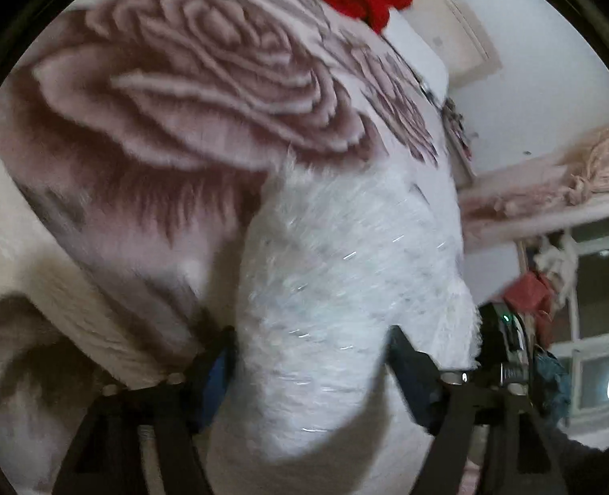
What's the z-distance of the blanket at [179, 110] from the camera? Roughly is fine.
About 15 cm.
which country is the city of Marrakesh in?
Morocco
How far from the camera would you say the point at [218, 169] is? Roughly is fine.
Around 17 cm.
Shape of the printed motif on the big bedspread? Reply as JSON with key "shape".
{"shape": "flower"}
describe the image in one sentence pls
A gripper's two dark fingers are at a fluffy white piece of fabric over a bed with a large floral print, with a window and hanging cloths off to the right.
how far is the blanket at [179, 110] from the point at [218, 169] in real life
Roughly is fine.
I get 6 cm.
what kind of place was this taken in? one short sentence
It looks like a bedroom, with the camera over a bed.
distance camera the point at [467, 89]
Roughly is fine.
It's 105 cm away.
